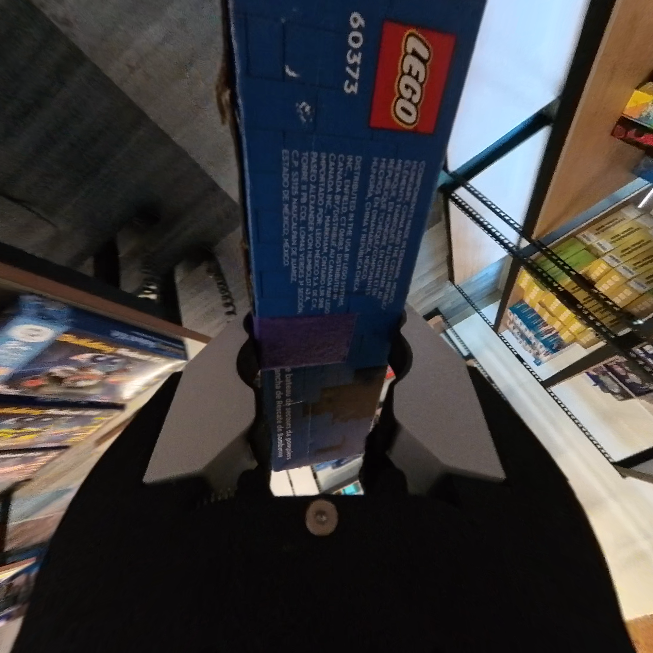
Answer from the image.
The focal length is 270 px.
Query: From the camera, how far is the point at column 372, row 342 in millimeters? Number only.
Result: 119
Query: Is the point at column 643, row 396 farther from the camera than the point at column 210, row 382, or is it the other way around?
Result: point at column 643, row 396
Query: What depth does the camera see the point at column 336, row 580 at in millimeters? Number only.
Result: 43
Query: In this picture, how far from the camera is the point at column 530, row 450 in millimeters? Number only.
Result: 65
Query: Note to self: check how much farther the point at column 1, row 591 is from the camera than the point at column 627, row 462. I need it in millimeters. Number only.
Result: 1455
